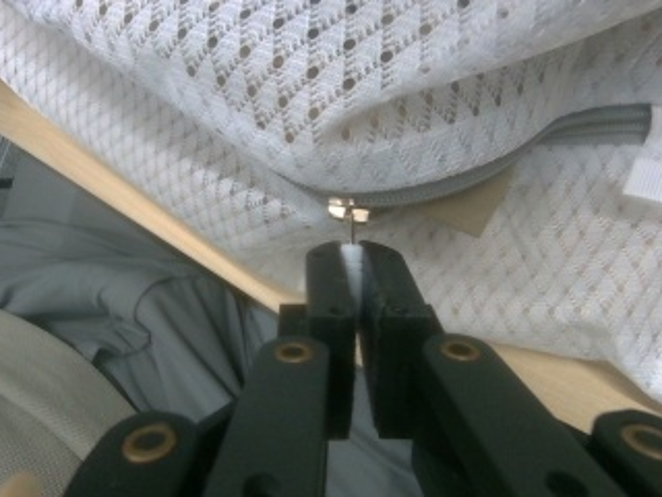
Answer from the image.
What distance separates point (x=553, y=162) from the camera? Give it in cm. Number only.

15.2

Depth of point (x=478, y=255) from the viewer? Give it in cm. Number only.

15.8

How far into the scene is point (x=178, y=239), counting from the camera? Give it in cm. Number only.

19.3

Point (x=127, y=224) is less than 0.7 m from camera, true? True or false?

true

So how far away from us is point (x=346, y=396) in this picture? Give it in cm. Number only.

7.9

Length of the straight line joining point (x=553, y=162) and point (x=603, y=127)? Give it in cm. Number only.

1.7

